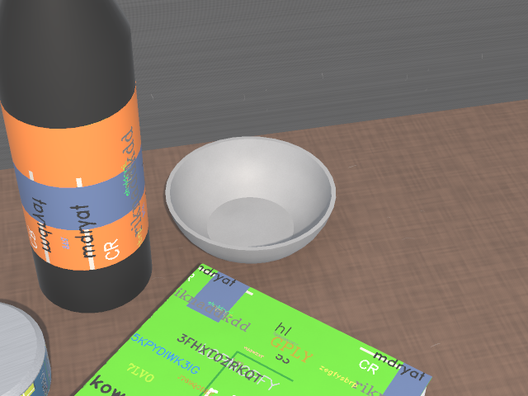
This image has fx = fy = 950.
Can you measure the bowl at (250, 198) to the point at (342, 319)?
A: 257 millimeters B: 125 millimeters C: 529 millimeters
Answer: B
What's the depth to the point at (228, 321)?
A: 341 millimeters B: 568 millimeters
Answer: B
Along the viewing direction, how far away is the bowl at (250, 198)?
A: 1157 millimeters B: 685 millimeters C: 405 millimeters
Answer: B
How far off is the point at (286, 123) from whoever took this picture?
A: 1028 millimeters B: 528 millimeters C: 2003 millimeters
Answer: A
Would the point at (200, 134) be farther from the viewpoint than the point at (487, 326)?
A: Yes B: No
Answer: A
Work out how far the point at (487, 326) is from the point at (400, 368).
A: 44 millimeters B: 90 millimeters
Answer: B
